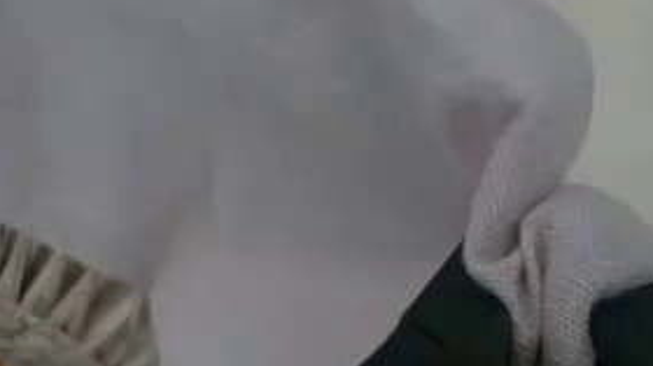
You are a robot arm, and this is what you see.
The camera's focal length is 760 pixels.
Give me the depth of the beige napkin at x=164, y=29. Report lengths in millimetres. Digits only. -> 152
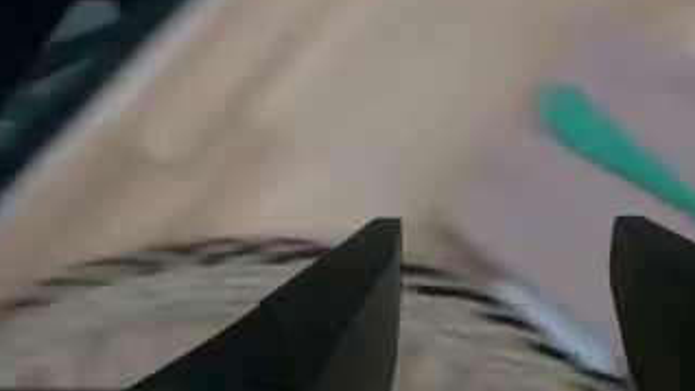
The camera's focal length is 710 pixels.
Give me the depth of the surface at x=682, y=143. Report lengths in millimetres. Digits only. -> 253
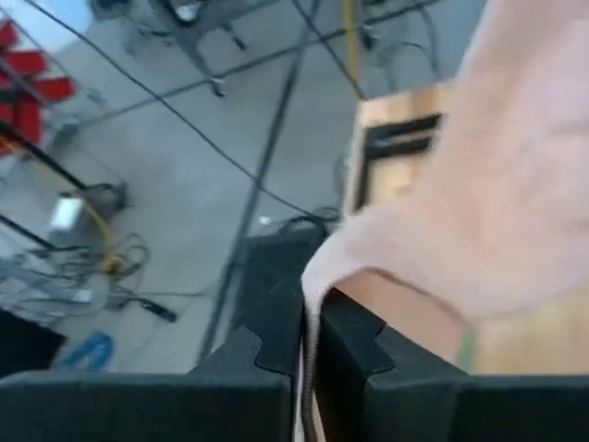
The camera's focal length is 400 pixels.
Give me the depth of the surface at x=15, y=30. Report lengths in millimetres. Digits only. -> 3470
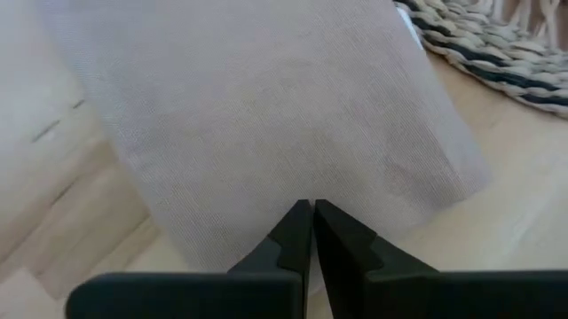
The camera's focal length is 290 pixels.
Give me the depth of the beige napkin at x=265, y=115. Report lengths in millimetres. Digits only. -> 112
